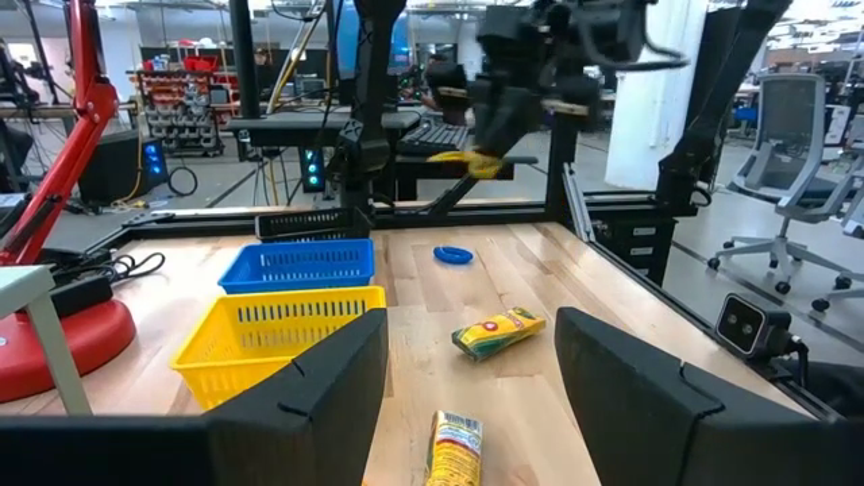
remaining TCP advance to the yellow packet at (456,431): 13.2 centimeters
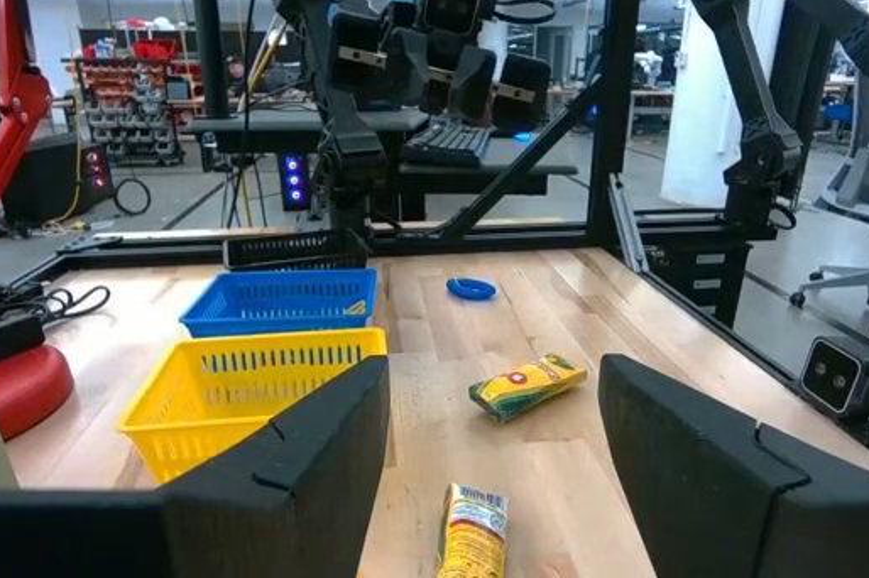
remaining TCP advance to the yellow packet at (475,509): 13.2 centimeters
